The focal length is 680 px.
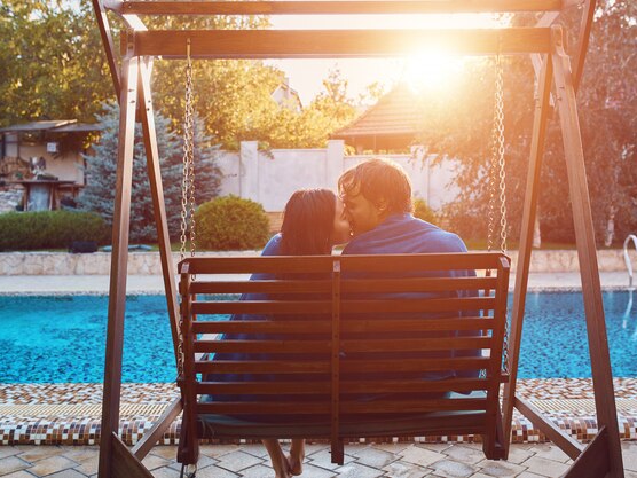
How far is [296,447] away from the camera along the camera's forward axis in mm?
2793

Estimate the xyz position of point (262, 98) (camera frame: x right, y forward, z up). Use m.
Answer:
(-1.76, 21.52, 4.47)

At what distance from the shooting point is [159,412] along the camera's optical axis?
3.58 m

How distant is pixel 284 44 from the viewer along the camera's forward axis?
2647 mm

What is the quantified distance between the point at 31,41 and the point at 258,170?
1011 cm

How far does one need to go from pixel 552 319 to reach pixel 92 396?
594 cm

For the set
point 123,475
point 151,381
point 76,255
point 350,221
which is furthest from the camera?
point 76,255

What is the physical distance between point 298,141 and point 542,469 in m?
19.7

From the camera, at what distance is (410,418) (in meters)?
2.38

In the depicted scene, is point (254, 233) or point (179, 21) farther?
point (179, 21)

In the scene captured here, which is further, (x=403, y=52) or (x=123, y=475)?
(x=403, y=52)

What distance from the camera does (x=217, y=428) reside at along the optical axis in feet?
7.62

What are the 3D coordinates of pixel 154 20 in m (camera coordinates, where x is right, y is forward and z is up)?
(-4.66, 19.23, 6.20)

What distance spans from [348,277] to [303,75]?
36.4 meters

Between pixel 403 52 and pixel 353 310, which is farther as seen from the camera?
pixel 403 52

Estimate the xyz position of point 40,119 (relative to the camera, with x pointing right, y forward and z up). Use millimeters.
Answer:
(-9581, 23424, 4109)

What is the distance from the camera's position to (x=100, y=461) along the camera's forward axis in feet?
7.22

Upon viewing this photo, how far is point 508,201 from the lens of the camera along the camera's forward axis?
1271cm

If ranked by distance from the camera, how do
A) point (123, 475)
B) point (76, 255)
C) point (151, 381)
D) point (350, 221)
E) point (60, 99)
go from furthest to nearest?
point (60, 99), point (76, 255), point (151, 381), point (350, 221), point (123, 475)

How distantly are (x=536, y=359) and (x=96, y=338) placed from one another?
15.7 feet

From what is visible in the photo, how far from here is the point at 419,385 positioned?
7.60ft

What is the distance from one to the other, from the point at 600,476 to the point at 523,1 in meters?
1.70

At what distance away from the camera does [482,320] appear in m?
2.29
